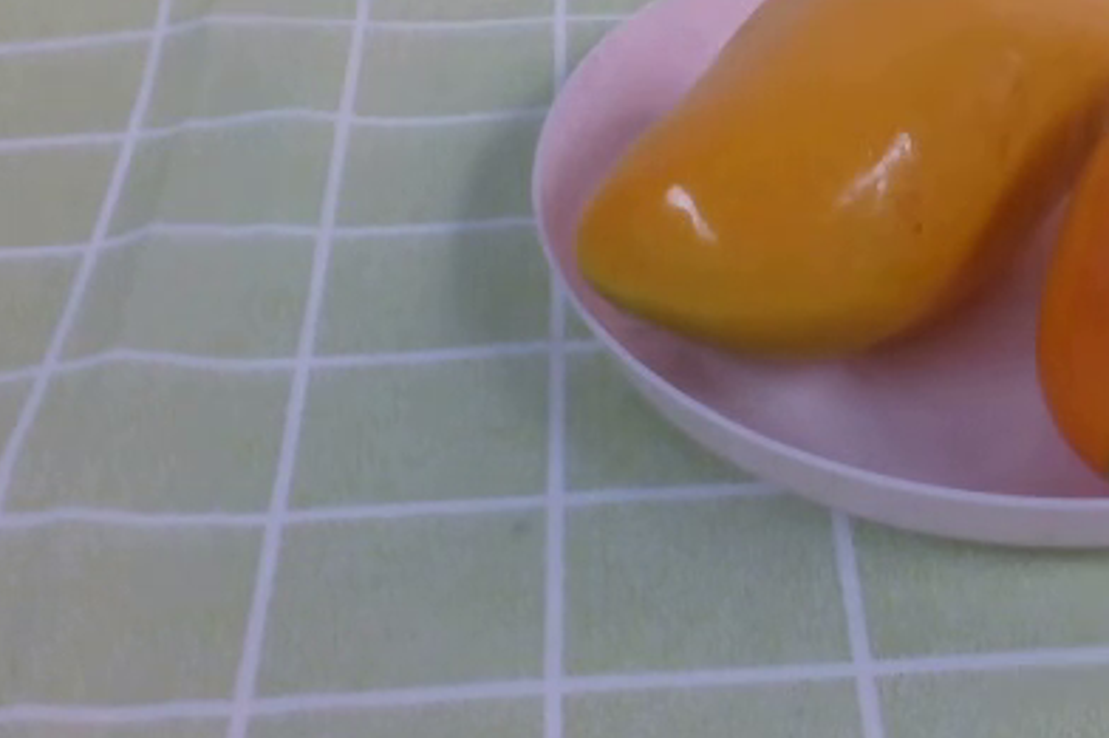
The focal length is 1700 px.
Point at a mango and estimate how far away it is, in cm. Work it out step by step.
Position in the image: (903, 111)
Edges: (747, 23), (1005, 264)
Span in the image = √((1005 - 747)² + (264 - 23)²) = 353 px
Physical span ≈ 6.2 cm
Distance = focal length × physical span / span in the image = 1700 × 6.2 / 353 = 29.9 cm
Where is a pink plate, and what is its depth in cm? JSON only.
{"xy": [929, 436], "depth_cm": 28.9}
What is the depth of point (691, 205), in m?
0.274
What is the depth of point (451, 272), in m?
0.332
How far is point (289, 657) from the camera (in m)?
0.264
